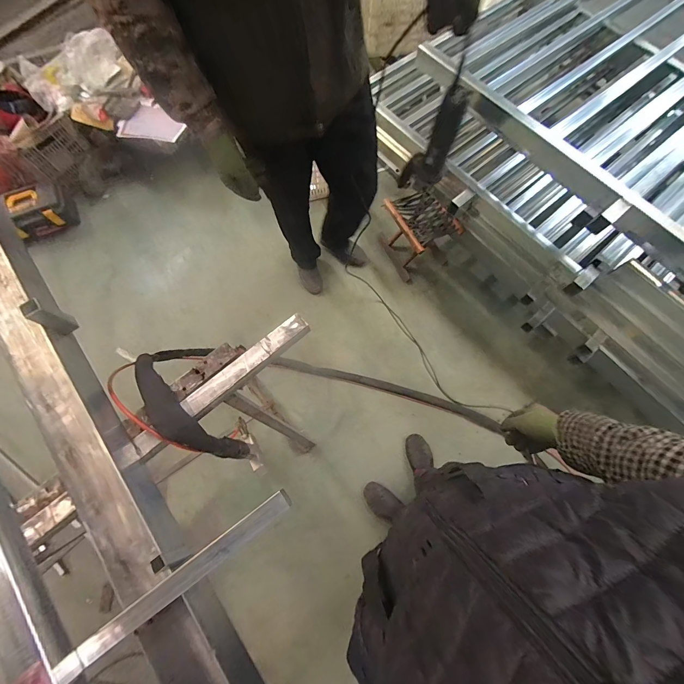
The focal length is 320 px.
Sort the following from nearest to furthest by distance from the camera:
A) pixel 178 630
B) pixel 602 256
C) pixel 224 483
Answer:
pixel 178 630, pixel 602 256, pixel 224 483

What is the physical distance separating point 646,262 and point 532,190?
431 mm

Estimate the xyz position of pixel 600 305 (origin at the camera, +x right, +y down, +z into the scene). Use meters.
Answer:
(0.880, -0.123, 1.083)

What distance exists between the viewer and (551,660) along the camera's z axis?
0.543ft

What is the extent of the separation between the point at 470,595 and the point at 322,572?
114.3 centimetres

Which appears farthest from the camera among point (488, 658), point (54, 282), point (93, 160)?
point (93, 160)

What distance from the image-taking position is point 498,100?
99.9 cm

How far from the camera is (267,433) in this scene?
1.26m

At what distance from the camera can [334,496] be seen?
50.05 inches

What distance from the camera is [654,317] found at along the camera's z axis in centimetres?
96.3

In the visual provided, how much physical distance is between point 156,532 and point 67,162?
1873mm

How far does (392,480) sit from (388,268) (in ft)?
3.13

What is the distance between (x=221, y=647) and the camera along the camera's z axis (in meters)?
0.47

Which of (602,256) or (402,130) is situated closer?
(602,256)

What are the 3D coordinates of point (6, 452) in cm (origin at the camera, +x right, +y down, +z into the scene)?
(-115.2, 38.0, 109.2)

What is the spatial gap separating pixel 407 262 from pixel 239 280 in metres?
0.80

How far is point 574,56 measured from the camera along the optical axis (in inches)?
61.31

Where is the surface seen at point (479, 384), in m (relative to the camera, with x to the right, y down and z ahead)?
(0.586, 0.182, 1.357)

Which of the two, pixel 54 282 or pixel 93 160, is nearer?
pixel 54 282

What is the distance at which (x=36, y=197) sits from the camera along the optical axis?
4.767ft

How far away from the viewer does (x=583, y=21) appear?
1.43 metres

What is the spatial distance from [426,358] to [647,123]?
138.0 centimetres

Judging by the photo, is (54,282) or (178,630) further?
(54,282)
